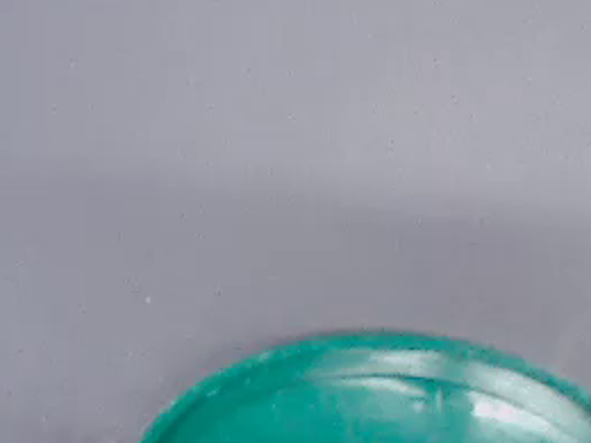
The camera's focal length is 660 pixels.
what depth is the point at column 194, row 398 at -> The point at column 194, row 398 sits about 8.2 cm away.
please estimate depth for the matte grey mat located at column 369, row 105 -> It's 8.1 cm away.
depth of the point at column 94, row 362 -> Close to 9.2 cm.
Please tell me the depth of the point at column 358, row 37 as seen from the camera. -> 8.1 cm or so.
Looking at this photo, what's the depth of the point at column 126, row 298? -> The depth is 9.0 cm.
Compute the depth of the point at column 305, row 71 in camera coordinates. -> Roughly 8.3 cm from the viewpoint.
